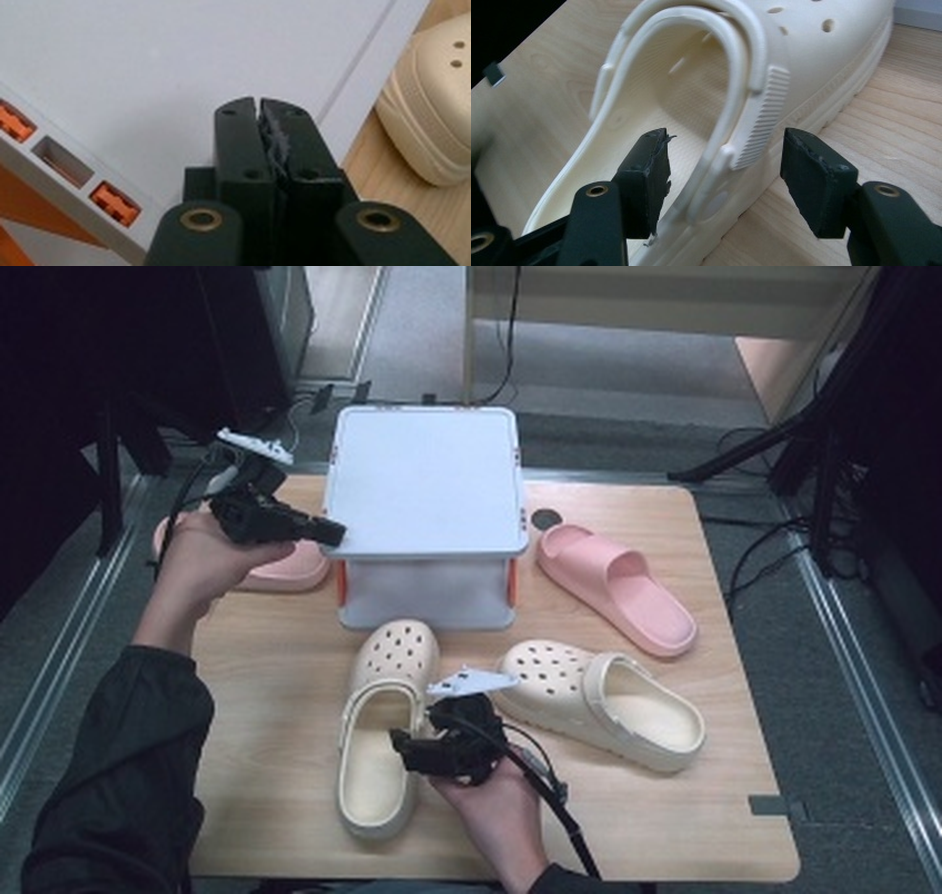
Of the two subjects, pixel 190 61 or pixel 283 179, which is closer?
pixel 283 179

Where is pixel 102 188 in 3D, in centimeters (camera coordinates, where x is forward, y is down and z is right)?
(9.8, 1.1, -2.6)

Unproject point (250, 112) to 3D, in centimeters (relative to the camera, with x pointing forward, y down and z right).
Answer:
(9.9, -0.4, 0.3)

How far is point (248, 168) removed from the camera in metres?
0.08

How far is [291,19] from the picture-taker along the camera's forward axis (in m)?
0.14

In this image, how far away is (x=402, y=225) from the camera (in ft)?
0.24

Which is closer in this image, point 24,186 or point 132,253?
point 132,253

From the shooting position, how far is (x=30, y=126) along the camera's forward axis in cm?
9.9

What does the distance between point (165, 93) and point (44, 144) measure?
3.0cm

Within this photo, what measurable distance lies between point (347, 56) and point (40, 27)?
0.08 metres

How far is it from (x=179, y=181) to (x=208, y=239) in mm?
41

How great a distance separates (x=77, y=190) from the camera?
0.10m

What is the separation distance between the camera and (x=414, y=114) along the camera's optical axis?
0.33 m

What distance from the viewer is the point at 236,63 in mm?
127

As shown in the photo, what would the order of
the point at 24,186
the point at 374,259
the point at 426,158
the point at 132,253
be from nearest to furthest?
the point at 374,259 → the point at 132,253 → the point at 24,186 → the point at 426,158

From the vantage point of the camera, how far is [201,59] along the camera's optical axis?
0.12m

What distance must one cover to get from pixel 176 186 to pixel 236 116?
21 mm

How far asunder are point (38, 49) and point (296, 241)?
70mm

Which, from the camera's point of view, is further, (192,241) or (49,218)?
(49,218)

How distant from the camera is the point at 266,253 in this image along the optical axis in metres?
0.08

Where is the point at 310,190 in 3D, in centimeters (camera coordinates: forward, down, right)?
(7.8, 0.9, 1.1)

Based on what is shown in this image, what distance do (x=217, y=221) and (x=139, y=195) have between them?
32 mm

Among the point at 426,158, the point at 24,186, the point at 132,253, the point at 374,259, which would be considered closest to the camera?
the point at 374,259
